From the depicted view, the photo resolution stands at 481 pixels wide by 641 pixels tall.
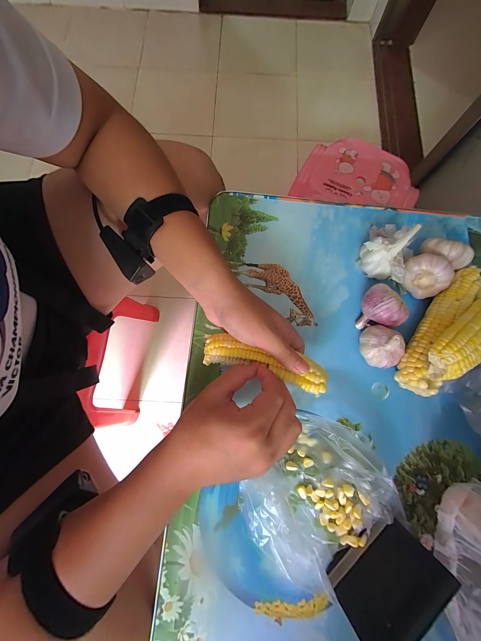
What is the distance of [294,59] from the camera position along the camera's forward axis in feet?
3.549

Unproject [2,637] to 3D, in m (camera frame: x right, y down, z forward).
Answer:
(-0.160, 0.213, 0.168)

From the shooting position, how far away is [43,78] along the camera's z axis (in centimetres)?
19.9

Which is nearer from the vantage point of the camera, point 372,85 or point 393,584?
point 393,584

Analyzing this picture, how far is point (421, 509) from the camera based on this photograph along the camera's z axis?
0.954ft

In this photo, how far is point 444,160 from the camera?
713mm

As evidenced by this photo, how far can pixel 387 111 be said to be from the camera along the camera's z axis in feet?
3.388

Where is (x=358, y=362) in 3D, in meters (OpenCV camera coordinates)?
(0.151, 0.053, 0.320)

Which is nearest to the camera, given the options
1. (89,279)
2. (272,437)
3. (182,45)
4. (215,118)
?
(272,437)

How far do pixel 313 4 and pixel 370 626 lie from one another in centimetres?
200.0

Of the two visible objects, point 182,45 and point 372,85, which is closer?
point 372,85

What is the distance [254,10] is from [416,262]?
1625mm

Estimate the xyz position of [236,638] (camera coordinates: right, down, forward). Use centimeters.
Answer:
(-0.4, 33.6, 26.3)

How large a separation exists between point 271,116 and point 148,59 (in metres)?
0.641

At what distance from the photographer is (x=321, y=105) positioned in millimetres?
1054

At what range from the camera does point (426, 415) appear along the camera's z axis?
313mm

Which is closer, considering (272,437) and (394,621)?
(272,437)

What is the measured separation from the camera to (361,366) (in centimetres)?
32.0

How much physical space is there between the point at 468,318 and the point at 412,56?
1.580 metres

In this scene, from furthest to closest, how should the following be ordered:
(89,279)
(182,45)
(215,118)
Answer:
(182,45)
(215,118)
(89,279)

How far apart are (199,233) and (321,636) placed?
44.4 cm

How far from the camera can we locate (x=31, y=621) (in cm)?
17.5

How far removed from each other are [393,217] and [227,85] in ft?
3.808
